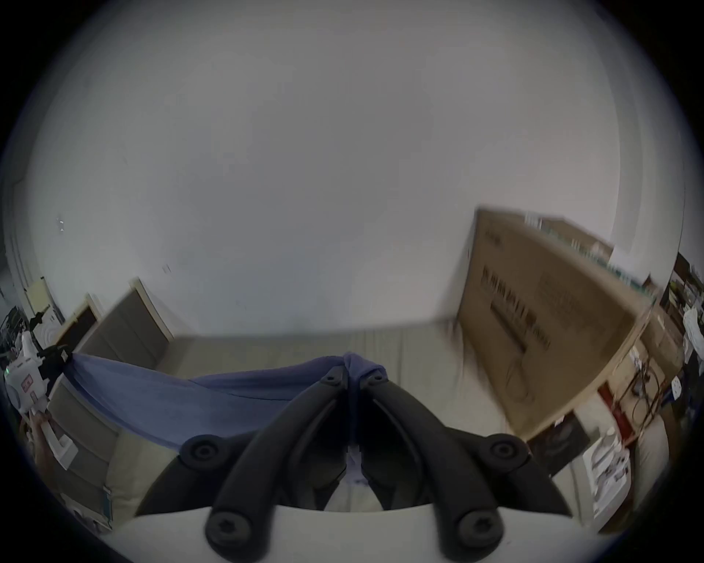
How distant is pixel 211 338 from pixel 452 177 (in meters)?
1.19

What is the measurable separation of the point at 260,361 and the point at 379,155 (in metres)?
0.82

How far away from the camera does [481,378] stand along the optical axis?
57.3cm

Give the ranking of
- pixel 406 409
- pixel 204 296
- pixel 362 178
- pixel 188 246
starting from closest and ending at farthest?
pixel 406 409, pixel 362 178, pixel 188 246, pixel 204 296

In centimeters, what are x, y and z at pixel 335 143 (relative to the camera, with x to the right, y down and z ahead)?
(-4.7, -39.4, 50.9)

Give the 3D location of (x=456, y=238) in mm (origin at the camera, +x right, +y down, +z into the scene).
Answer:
(380, -157, 685)

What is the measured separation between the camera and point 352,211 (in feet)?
2.04

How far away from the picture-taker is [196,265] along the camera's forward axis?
2.236 ft

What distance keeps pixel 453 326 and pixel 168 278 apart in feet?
4.18

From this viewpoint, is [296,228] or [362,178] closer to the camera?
[362,178]

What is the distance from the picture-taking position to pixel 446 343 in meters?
0.73

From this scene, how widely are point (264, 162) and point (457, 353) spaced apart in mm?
913

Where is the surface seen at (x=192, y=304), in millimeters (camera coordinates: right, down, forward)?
(-734, 102, 777)

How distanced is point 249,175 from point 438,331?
2.907 ft

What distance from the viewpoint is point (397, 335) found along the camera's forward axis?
790 millimetres

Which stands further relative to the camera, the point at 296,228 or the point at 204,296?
the point at 204,296

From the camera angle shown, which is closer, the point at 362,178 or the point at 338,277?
the point at 362,178

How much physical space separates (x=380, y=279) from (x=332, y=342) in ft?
1.00

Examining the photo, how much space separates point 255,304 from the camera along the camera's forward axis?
79.1 centimetres

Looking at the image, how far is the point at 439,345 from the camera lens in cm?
72.5

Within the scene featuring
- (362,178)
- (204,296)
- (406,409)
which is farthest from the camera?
(204,296)

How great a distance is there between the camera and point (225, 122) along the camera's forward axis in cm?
43.4

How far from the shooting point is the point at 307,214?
2.028 ft
